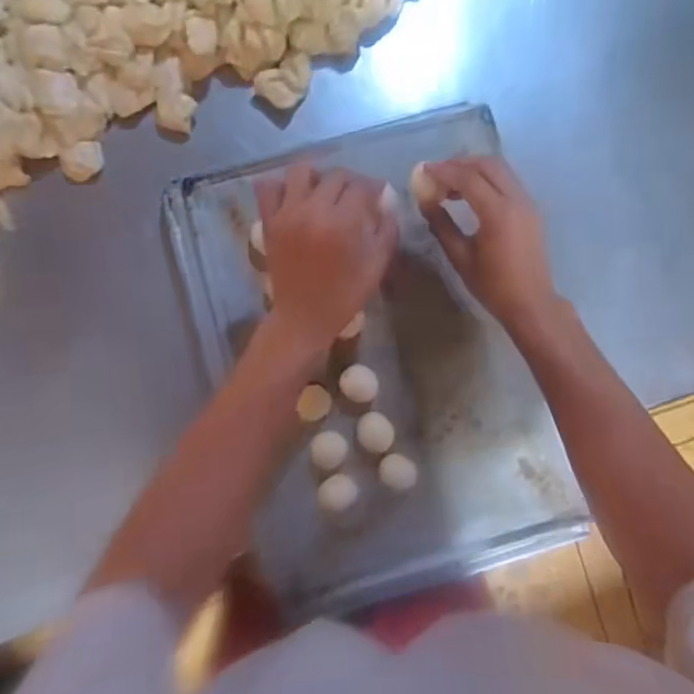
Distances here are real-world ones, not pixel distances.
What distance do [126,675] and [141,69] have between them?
0.538 m

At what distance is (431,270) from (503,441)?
19.7 cm

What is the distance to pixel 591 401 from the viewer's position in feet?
1.501

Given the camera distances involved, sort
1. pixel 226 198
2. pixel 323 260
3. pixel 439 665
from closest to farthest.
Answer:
pixel 323 260 → pixel 439 665 → pixel 226 198

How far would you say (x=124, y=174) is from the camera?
61.2 cm

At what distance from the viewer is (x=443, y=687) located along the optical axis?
507 mm

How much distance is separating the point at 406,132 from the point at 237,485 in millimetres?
388

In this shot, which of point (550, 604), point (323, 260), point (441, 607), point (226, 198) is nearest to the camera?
point (323, 260)

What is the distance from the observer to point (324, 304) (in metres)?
0.440

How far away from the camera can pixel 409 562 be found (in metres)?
0.591

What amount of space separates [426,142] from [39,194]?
410 millimetres

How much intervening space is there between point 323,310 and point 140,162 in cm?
31.6

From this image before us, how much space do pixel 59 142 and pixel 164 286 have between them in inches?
7.12

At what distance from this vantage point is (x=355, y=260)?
1.415ft

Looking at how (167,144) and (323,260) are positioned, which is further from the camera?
(167,144)

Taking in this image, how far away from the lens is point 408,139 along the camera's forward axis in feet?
1.903

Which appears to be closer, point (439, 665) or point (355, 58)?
point (439, 665)

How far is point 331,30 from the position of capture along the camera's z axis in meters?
0.587

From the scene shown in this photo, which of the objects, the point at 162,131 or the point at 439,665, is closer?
the point at 439,665

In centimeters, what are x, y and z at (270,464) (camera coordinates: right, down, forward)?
(-6.5, 10.0, 48.0)

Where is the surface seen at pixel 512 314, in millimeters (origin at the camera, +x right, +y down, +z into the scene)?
(137, -27, 467)

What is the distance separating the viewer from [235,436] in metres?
0.436

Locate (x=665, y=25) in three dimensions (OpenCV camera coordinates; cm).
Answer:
(35.8, -36.1, 63.5)
